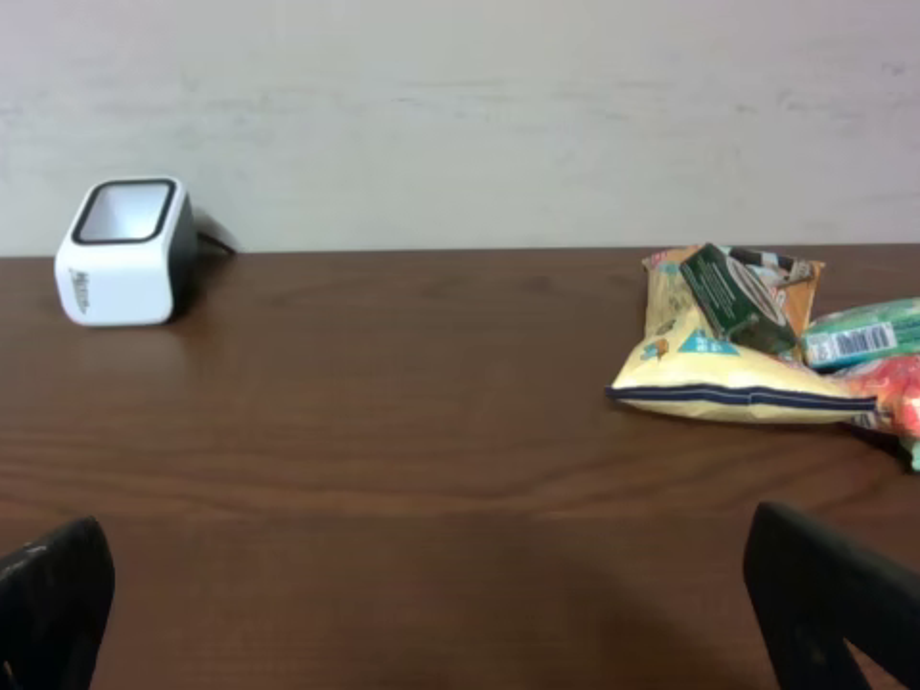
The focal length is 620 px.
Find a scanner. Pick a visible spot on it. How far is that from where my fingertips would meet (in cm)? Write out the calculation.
Where the fingertips would meet: at (414, 570), depth ≈ 9.5 cm
Scanner: at (125, 252), depth ≈ 47.8 cm
Forward = object depth − fingertip depth = 47.8 − 9.5 = 38.3 cm
Right of the fingertips ≈ -22.4 cm
Down from the fingertips ≈ -10.5 cm
Straight-line distance = √(forward² + right² + down²) = √(38.3² + (-22.4)² + (-10.5)²) = 45.6 cm
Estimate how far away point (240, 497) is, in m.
0.338
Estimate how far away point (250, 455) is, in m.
0.368
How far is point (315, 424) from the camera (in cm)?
39.1
